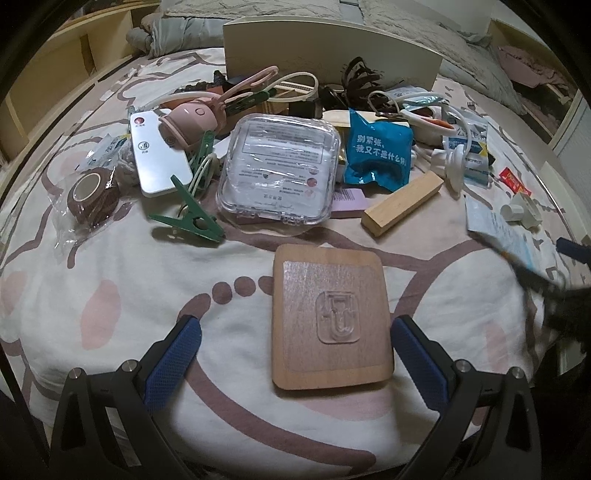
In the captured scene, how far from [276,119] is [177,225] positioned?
96mm

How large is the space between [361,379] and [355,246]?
82mm

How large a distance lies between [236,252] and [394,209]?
10.9 cm

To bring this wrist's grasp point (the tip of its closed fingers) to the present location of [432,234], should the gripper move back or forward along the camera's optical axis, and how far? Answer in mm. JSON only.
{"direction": "forward", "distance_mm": 19}

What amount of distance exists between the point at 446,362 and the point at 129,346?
148mm

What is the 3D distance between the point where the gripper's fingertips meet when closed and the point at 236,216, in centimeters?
7.1

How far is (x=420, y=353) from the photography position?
2.94 inches

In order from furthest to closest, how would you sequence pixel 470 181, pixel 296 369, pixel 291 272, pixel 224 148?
1. pixel 470 181
2. pixel 224 148
3. pixel 291 272
4. pixel 296 369

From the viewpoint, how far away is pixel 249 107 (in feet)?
0.52

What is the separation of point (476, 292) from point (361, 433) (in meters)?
0.12

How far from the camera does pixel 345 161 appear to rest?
0.485 feet

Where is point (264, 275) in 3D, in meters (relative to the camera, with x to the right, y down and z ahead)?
(-0.016, 0.013, 0.126)

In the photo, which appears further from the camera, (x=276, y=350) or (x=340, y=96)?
(x=340, y=96)

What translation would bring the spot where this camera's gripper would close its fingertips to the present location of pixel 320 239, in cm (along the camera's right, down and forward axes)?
(1.7, -4.3, 1.3)

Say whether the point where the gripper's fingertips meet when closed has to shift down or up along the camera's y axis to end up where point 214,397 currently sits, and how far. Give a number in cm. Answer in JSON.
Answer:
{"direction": "down", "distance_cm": 3.6}

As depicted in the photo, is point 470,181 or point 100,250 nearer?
point 100,250

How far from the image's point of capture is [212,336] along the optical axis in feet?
0.35

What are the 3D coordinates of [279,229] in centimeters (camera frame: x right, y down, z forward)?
(-0.9, -1.4, 14.2)

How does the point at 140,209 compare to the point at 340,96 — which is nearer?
the point at 140,209

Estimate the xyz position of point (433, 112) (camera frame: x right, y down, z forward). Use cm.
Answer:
(16.3, -16.4, 18.9)

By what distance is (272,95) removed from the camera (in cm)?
16.2

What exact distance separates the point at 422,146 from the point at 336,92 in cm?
11.7

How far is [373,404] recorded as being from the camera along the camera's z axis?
9.2 centimetres

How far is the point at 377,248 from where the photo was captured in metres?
0.14

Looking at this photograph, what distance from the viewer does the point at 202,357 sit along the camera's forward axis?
0.10 m

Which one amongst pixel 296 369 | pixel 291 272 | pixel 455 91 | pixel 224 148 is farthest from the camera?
pixel 455 91

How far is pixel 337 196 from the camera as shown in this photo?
0.16m
